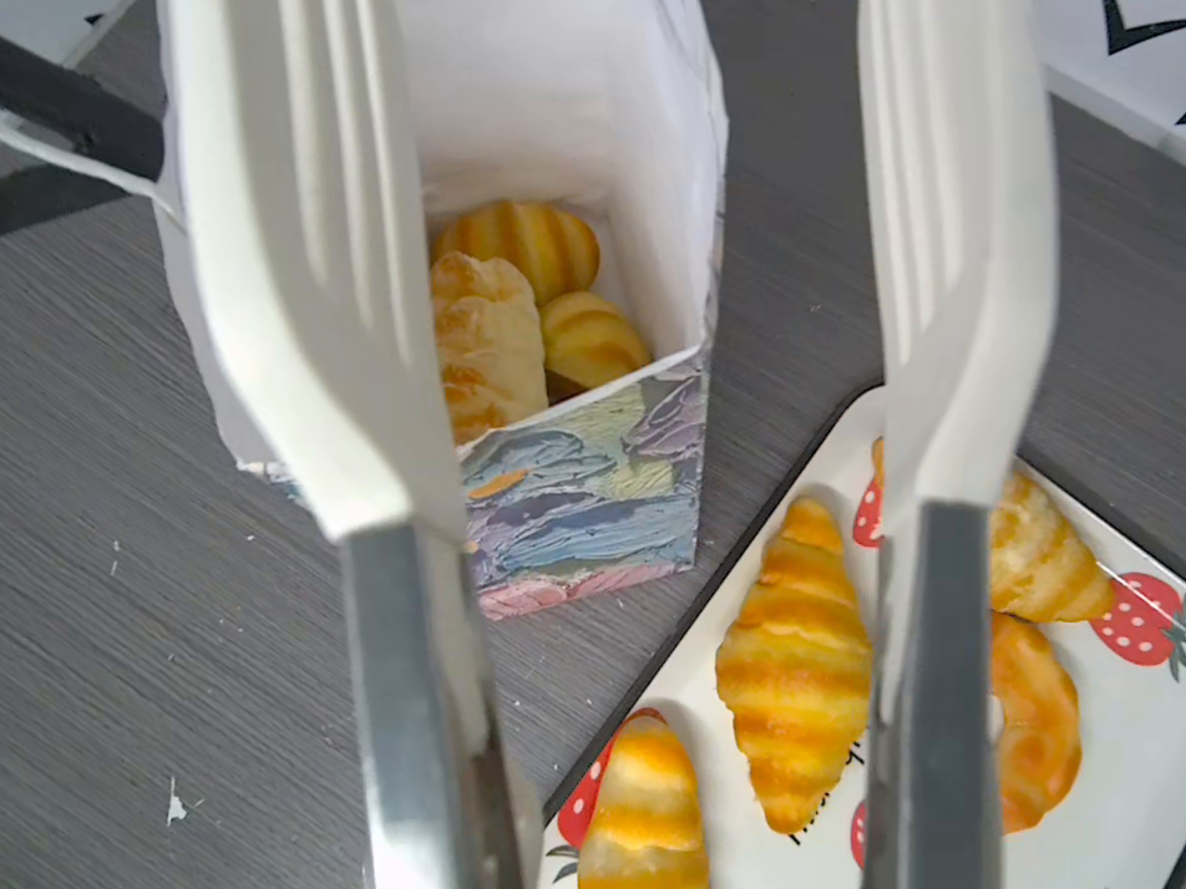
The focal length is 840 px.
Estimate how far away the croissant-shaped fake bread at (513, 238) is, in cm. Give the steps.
Physical span: about 7.5 cm
Endpoints: (465, 214), (595, 280)
Apparent span = sqrt((595 - 465)^2 + (280 - 214)^2) = 146 px
Distance = focal length * physical span / apparent span = 840 * 7.5 / 146 = 43.2 cm
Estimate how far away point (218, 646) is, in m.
0.434
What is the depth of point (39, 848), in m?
0.405
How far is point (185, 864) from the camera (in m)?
0.406
